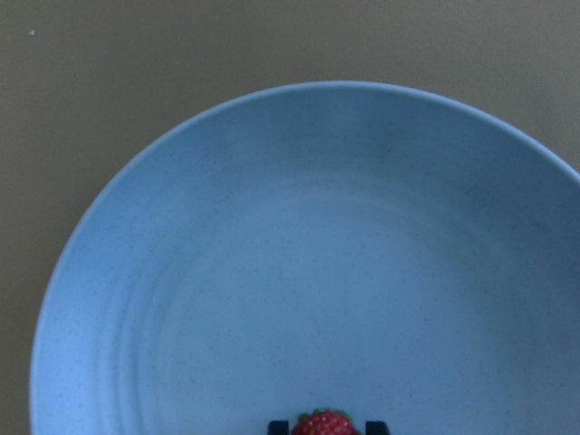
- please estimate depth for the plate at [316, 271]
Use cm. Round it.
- About 17 centimetres.
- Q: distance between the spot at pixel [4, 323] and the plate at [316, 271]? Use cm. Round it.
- About 15 centimetres.
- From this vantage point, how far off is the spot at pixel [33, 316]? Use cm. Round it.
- About 20 centimetres.
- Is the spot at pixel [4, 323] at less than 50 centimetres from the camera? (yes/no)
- Yes.
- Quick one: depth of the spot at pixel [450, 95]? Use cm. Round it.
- About 17 centimetres.
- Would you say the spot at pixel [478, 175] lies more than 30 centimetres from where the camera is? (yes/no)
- No.
